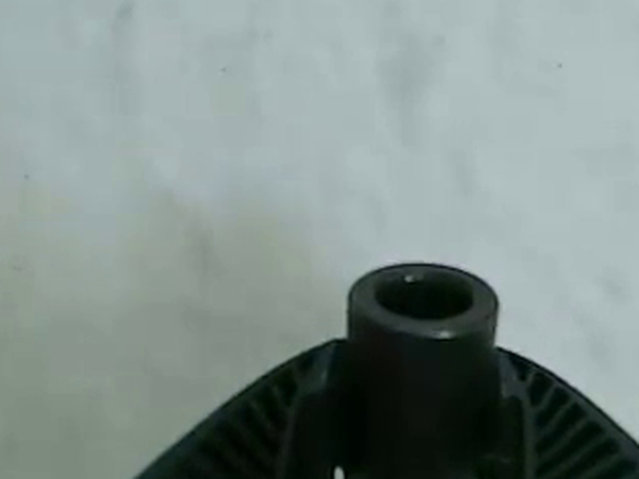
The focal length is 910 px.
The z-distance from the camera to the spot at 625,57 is 15.7 cm.
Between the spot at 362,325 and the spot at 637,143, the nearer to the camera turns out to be the spot at 362,325.
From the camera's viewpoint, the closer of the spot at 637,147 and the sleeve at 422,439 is the sleeve at 422,439.
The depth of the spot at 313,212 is 15.9 cm.
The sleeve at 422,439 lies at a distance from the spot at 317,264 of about 4.9 cm.
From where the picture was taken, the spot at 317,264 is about 15.8 cm away.
